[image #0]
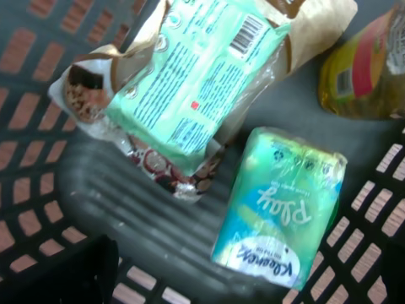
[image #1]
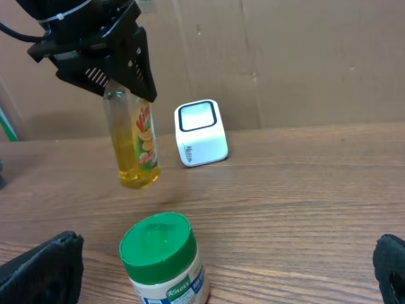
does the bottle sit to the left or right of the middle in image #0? right
